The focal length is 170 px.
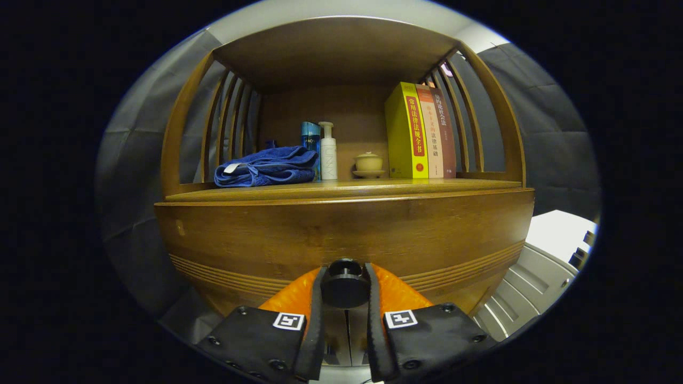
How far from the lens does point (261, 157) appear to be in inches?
11.25

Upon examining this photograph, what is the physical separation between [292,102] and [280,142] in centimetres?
17.8

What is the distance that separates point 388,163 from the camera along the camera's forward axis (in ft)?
1.697

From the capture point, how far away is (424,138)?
0.346m

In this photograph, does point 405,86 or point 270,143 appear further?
point 270,143

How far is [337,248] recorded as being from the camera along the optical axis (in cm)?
16.6

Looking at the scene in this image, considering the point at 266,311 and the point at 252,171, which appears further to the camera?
the point at 252,171

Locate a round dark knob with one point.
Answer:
[344, 285]

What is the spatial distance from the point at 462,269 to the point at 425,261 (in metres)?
0.066

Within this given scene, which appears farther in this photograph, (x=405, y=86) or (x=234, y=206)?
(x=405, y=86)

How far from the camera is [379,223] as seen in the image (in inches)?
6.52

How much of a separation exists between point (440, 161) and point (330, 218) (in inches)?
12.60

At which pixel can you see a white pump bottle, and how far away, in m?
[328, 154], 0.468 m

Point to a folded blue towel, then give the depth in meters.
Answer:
(267, 167), 0.252 meters

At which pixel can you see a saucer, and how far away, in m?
(368, 174), 0.443 m

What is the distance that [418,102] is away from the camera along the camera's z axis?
33.3 centimetres

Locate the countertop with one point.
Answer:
[416, 185]

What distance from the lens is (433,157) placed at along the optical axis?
35.1 centimetres

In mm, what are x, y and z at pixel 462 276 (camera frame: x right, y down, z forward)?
(152, 116, 169)

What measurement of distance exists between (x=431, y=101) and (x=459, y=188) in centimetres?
31.6

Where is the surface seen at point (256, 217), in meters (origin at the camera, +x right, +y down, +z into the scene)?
(-0.093, 0.022, 0.163)

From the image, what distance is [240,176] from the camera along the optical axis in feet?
0.849

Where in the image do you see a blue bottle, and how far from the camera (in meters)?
(310, 138), 0.428 meters
